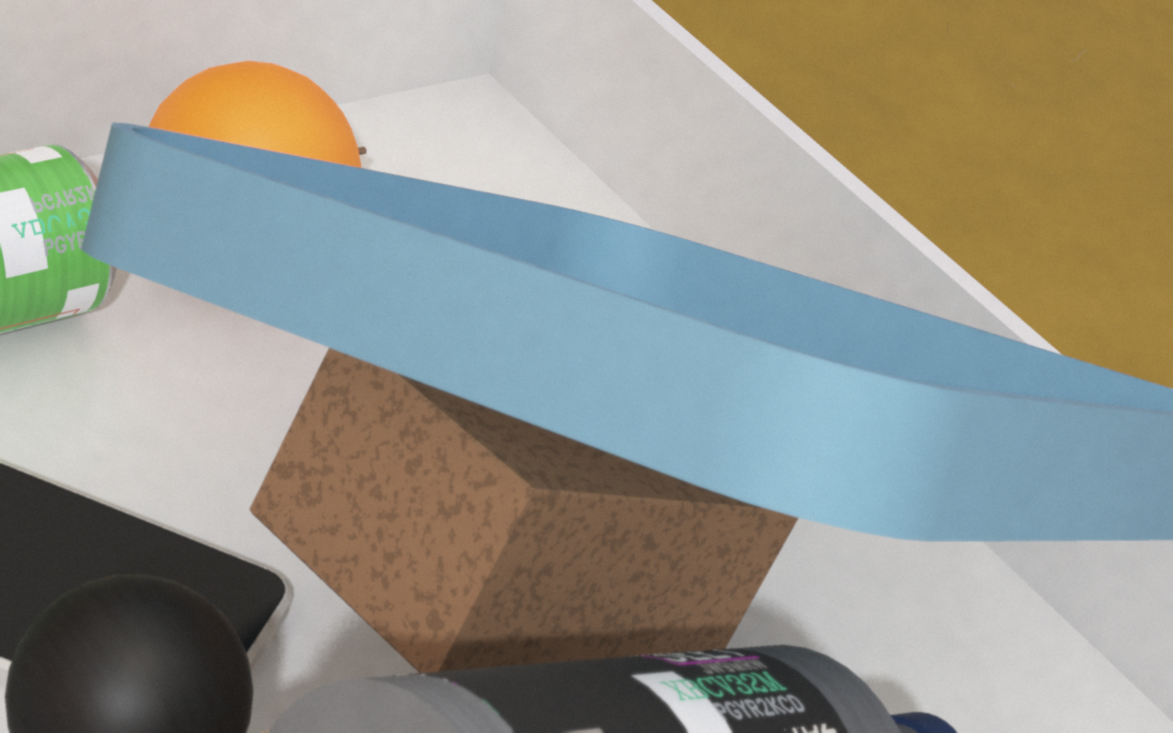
how much deeper in the frame is point <403, 214> than the box seen at <503, 530>
No need to be exact. Don't use digits. sixteen centimetres
How far does the tray seen at <648, 353> lie from the point of view of this shot? No need to be exact. Don't use digits. forty-nine centimetres
What's the camera's distance to point <838, 333>? No need to be exact. Don't use digits. seventy-four centimetres
Which of point <500, 475> and point <214, 515> is the camera farther from? point <214, 515>
